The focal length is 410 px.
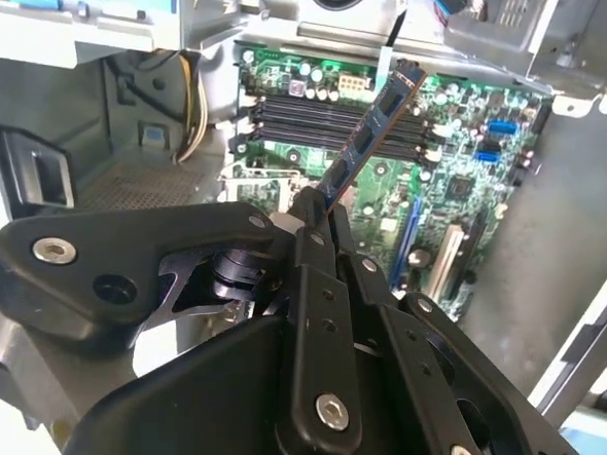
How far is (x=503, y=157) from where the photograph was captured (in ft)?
1.11

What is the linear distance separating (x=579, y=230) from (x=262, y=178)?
0.23 m

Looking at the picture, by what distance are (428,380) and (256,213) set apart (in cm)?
6.3

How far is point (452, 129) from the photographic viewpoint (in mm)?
327

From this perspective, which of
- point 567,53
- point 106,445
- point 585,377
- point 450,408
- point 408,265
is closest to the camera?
point 106,445

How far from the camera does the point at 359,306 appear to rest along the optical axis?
0.10 meters

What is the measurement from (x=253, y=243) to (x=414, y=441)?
0.06 m

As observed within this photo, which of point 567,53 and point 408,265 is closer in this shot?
point 567,53

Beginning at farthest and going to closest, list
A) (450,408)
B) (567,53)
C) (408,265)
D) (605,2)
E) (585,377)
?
(408,265) > (567,53) > (605,2) > (585,377) > (450,408)

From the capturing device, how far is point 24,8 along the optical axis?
0.16 m

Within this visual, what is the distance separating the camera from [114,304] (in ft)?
0.22

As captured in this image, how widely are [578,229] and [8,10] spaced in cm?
33.7

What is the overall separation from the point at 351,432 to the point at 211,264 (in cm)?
5.9

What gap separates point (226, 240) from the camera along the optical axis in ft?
0.33

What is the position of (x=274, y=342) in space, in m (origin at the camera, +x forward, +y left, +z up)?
(0.081, 0.006, -0.023)

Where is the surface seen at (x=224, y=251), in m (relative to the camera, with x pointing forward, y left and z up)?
(0.103, 0.020, -0.006)

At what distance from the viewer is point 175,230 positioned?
9.0cm

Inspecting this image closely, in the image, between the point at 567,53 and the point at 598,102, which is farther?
the point at 567,53

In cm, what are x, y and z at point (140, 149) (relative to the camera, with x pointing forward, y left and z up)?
(34.7, 13.9, 6.7)

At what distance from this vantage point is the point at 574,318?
0.27m

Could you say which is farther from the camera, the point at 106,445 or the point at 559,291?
the point at 559,291

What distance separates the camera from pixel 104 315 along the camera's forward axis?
64 mm

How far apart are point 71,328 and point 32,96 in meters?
0.21
